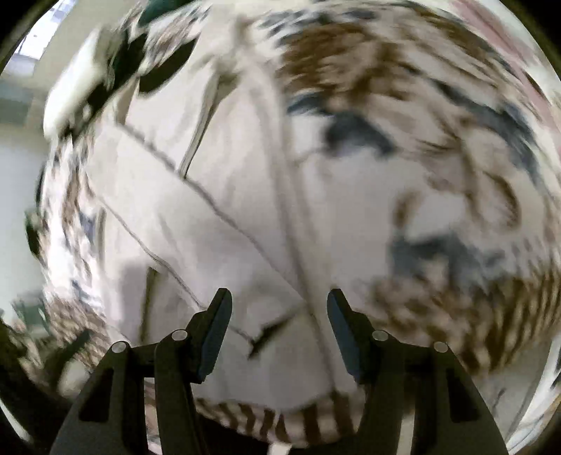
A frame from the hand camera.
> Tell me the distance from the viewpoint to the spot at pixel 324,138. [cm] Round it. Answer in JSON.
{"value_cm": 14}
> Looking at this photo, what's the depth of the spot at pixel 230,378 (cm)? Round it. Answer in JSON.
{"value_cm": 18}
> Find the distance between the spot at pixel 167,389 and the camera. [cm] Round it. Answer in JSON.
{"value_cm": 5}
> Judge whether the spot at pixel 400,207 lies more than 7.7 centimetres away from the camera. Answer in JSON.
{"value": true}
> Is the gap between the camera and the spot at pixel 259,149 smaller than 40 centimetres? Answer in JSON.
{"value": true}
